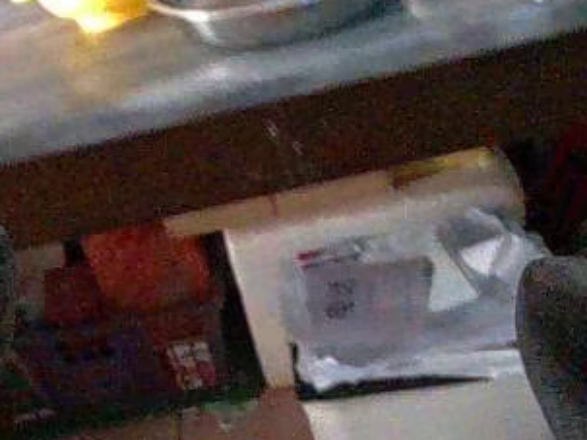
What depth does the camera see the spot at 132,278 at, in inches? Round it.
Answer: Approx. 41 in
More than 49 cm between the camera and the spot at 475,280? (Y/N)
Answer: Y
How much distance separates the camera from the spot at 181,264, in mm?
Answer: Approx. 1047 mm
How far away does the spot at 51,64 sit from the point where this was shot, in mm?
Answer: Approx. 471 mm
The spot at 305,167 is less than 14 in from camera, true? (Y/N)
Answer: N
